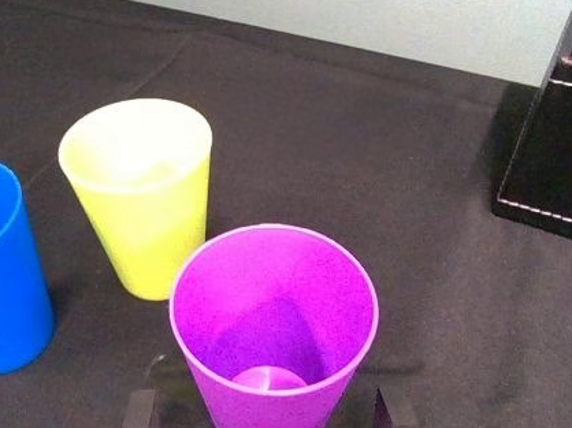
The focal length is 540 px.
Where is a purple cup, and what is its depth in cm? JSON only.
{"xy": [274, 308], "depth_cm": 21.3}
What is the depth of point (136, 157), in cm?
26.0
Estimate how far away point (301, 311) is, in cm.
20.9
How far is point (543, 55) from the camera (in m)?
0.607
